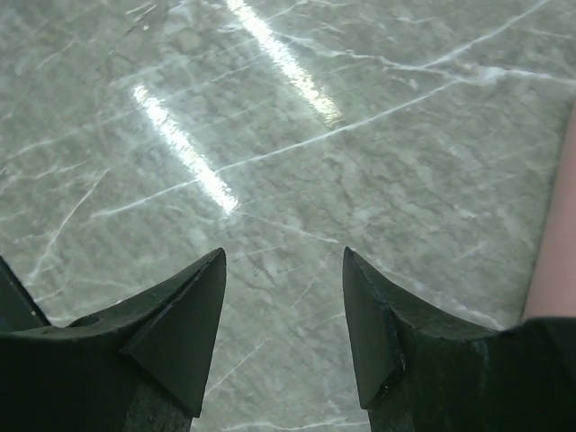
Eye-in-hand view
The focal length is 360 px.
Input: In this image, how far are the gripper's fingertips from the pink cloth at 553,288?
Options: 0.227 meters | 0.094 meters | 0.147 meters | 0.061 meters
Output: 0.227 meters
